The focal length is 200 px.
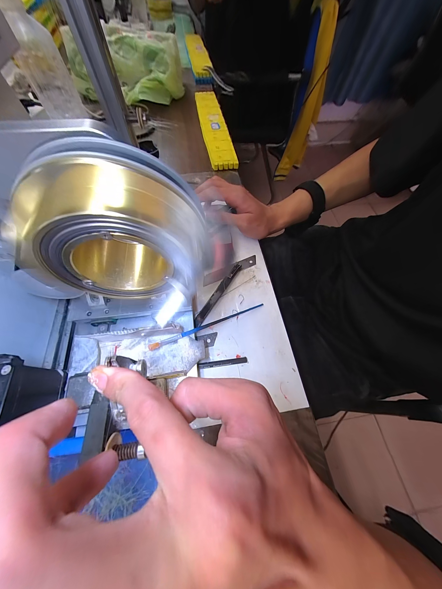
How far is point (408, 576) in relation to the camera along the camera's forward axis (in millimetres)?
88

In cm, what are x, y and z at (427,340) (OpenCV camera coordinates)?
(24.6, 5.5, 23.6)

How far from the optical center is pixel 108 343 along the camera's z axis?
9.15 inches

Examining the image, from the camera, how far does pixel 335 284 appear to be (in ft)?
1.211

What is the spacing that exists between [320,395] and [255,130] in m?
1.014

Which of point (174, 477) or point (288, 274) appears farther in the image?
point (288, 274)

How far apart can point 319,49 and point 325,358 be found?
945 millimetres

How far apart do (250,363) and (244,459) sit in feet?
0.624

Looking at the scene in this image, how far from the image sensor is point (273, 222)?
32.9cm

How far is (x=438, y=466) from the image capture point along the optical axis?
0.792 metres

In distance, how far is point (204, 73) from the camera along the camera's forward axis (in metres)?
0.553

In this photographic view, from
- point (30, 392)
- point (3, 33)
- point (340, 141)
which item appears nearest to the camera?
point (30, 392)

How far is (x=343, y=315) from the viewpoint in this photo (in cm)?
35.4

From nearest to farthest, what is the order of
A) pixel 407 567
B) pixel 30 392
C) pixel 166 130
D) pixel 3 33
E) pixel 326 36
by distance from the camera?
pixel 407 567 → pixel 30 392 → pixel 3 33 → pixel 166 130 → pixel 326 36

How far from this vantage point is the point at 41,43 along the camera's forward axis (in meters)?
0.284

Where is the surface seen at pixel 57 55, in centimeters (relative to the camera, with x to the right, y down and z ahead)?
(-25.0, -36.5, 30.2)

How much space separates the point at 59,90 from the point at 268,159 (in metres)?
1.015

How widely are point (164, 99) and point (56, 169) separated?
610mm

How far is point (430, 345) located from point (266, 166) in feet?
3.886

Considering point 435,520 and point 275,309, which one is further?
point 435,520

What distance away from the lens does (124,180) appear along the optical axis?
0.107 metres

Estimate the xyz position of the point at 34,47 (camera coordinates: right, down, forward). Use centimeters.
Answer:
(-26.8, -35.5, 28.4)

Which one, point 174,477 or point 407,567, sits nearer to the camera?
point 174,477
